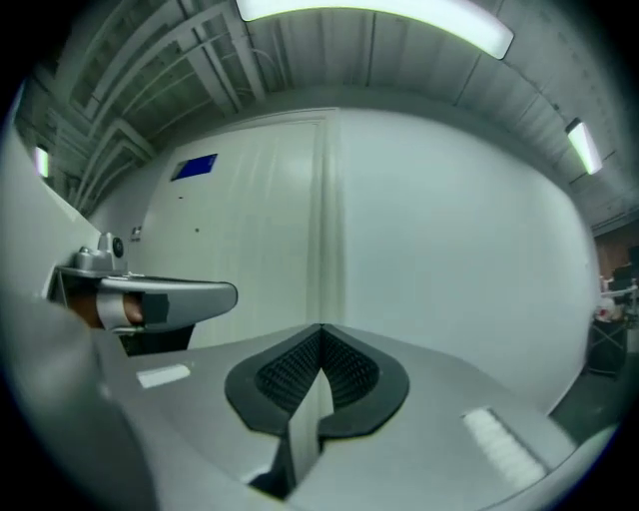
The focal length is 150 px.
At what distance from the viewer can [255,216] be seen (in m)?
0.46

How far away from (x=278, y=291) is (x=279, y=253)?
114 millimetres

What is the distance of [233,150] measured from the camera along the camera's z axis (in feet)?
1.73

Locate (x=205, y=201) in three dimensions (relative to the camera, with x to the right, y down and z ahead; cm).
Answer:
(-46.4, -20.4, 48.7)

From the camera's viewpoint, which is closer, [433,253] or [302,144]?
[433,253]

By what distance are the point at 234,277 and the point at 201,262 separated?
15.7 cm

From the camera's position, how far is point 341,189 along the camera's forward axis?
458mm

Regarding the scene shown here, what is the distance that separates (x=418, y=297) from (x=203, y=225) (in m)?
0.77

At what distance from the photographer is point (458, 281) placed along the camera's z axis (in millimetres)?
386

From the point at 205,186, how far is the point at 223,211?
182 millimetres

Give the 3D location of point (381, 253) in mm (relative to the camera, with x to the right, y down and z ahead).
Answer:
(168, 0, 415)

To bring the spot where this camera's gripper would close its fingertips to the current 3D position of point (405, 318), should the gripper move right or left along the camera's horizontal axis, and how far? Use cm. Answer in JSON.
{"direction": "right", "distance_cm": 24.2}

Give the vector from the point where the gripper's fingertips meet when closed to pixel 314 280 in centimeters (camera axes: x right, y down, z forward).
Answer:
(-1.9, 2.4, 30.2)

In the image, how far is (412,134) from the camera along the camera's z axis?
1.691 feet

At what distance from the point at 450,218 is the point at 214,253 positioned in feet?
2.72

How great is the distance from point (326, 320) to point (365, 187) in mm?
425

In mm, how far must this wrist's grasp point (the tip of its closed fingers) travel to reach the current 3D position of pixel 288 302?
326

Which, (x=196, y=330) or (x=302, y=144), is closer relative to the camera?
(x=196, y=330)

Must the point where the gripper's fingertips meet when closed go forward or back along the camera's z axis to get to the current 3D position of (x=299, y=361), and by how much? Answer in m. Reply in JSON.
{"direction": "back", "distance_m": 0.033}

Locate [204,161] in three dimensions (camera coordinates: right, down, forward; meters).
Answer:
(-0.552, -0.426, 0.526)

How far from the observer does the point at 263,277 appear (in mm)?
425

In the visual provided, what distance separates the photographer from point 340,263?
0.41 metres

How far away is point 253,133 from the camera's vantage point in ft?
1.77

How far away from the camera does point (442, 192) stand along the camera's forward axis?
452 millimetres
